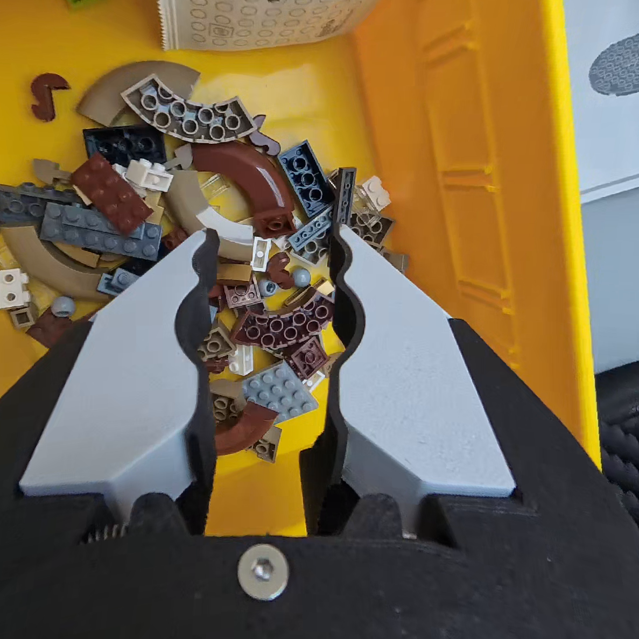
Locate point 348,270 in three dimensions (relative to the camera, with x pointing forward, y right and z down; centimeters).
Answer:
(11.0, 0.6, -1.3)

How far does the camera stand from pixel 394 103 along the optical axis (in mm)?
182

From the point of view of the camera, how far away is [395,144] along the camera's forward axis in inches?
7.62

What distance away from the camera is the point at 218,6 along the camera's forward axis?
0.450 feet

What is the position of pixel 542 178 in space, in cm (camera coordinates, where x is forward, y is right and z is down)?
(13.6, 6.6, -4.4)

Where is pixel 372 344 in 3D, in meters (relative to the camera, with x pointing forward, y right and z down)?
(0.090, 0.010, 0.004)

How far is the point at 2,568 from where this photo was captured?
54 millimetres

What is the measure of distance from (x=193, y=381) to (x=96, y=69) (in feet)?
0.529

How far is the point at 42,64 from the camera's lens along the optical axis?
158mm

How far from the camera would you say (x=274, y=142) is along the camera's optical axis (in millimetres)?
188

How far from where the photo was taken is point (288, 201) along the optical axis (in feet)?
0.622

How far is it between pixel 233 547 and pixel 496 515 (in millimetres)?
36

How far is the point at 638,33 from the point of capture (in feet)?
0.743

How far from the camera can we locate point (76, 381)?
0.254ft

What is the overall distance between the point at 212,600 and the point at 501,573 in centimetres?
3.5
